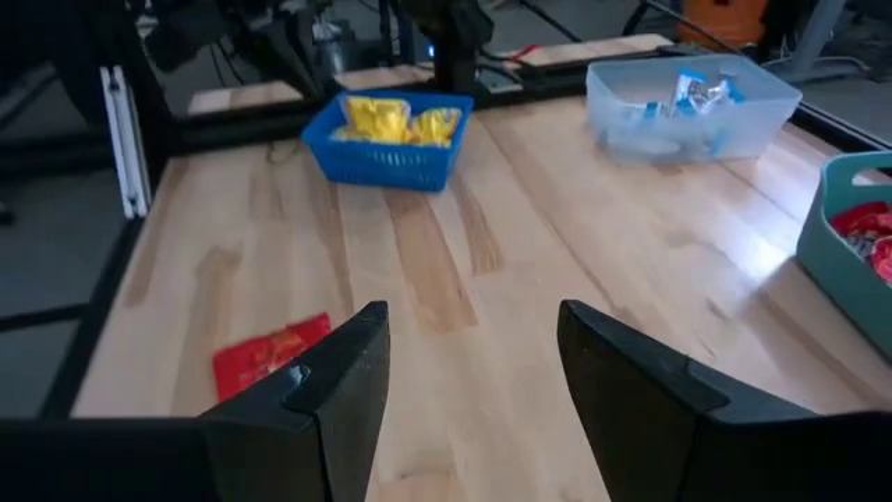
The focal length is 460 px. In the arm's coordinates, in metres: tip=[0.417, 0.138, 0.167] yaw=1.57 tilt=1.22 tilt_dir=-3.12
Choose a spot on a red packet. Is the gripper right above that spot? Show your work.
Red packet: pixel (273, 356)
Where the gripper would land: below the image
Error right in the image ≈ -0.139 m
Error up in the image ≈ 0.116 m
Image right, in the arm's axes = (cos(yaw), sin(yaw)) = (cos(1.57), sin(1.57)) = (0.001, 1.000)
Image up, in the arm's axes = (-sin(yaw), cos(yaw)) = (-1.000, 0.001)
Move = error right × image right + error up × image up = -0.139 × (0.001, 1.000) + 0.116 × (-1.000, 0.001) = (-0.116, -0.139) m
Goal = tip + move = (0.417, 0.138) + (-0.116, -0.139) = (0.301, -0.001) m
Length of the move = √((-0.116)² + (-0.139)²) = 0.181 m
Lined up (within 0.02 m)? 0.181 ≥ 0.02, so no
